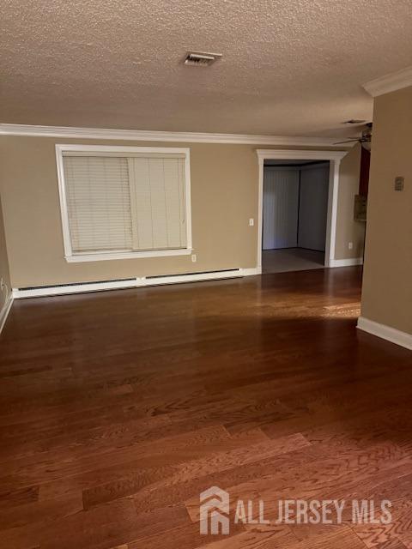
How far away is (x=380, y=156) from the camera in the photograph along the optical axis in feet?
11.6

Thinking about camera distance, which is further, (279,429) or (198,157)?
(198,157)

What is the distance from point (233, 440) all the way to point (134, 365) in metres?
1.31

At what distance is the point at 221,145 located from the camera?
20.2 ft

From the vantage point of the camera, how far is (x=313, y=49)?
2.55 meters

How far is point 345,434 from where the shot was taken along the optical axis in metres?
2.22

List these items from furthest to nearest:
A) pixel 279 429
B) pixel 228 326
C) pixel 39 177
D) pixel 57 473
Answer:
pixel 39 177, pixel 228 326, pixel 279 429, pixel 57 473

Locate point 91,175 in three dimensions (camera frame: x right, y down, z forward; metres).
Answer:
(-1.71, -1.48, 5.51)

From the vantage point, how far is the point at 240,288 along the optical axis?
5.85 metres

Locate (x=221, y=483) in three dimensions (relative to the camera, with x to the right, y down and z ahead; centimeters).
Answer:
(8, 105, 185)

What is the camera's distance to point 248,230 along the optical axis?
6609mm

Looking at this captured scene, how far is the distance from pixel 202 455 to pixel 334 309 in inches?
126

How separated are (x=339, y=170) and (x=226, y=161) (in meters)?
2.36

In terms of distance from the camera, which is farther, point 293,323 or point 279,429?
point 293,323

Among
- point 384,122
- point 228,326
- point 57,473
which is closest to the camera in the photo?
point 57,473

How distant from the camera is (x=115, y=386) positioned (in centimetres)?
286

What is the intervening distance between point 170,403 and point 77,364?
1.10 m

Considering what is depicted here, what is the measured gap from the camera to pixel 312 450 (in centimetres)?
209

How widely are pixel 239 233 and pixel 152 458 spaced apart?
492cm

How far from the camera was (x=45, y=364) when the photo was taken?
3.26 meters

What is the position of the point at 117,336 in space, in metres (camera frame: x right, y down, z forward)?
(-0.94, 0.66, 3.90)

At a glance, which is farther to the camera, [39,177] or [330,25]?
[39,177]

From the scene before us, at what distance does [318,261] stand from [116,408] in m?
6.38
